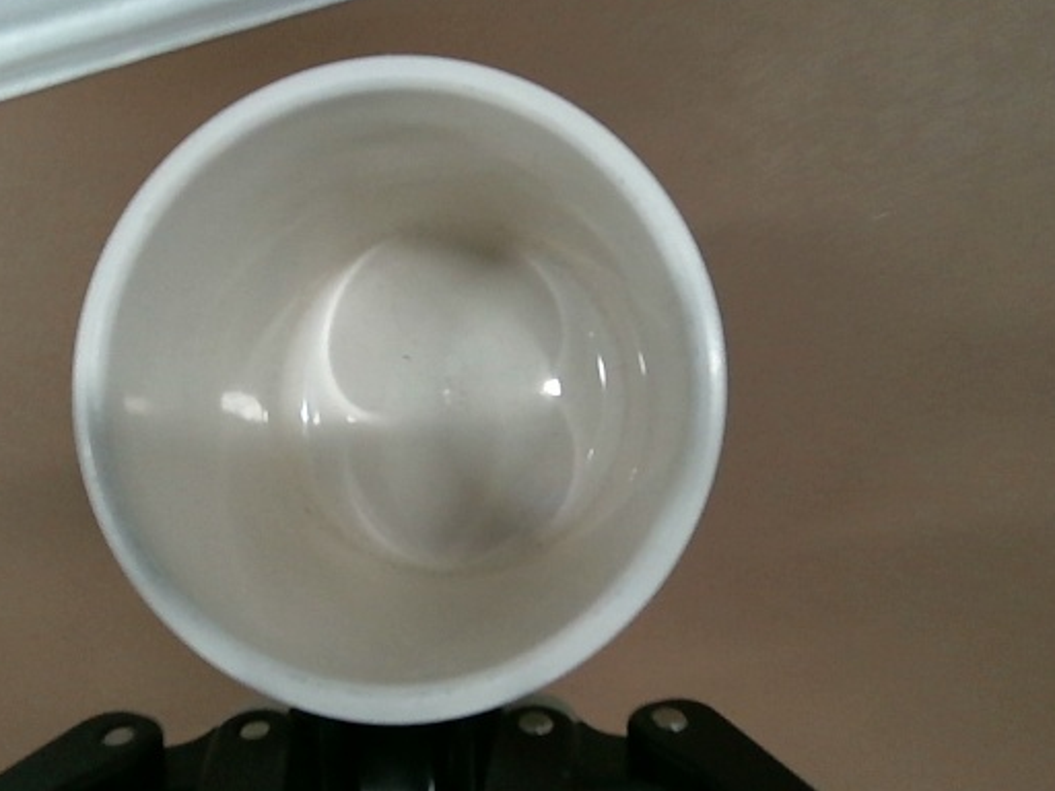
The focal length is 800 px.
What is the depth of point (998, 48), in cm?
23.6
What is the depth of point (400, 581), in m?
0.182
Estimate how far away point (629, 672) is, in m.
0.272
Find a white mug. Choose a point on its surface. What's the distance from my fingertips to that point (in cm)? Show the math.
Where the fingertips would meet: at (403, 658), depth ≈ 16.4 cm
White mug: at (402, 359), depth ≈ 20.2 cm
Forward = object depth − fingertip depth = 20.2 − 16.4 = 3.8 cm
Right of the fingertips ≈ -0.3 cm
Down from the fingertips ≈ -6.2 cm
Straight-line distance = √(forward² + right² + down²) = √(3.8² + (-0.3)² + (-6.2)²) = 7.3 cm
